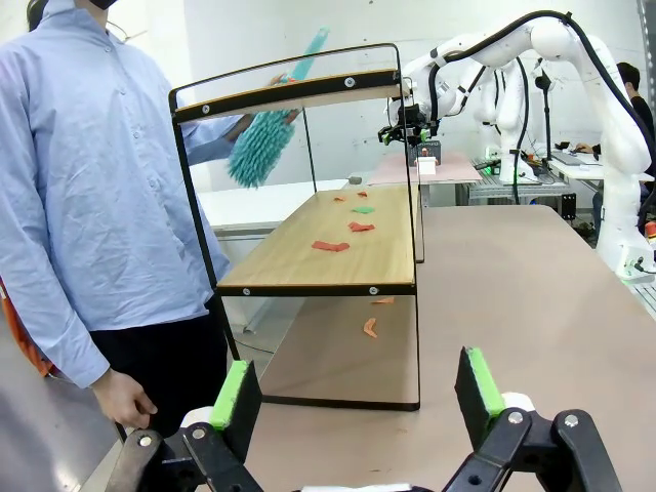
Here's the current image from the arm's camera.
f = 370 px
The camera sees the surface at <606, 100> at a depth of 64.9 cm.
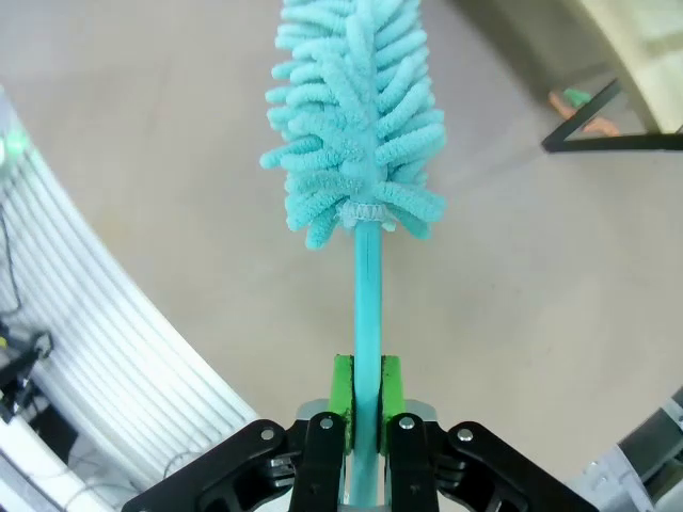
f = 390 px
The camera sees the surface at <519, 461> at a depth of 8.5 cm.
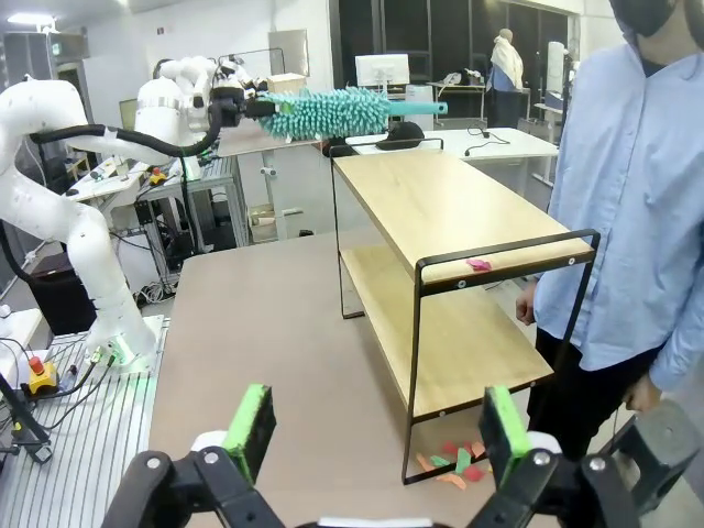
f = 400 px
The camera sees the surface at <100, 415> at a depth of 77.6 cm.
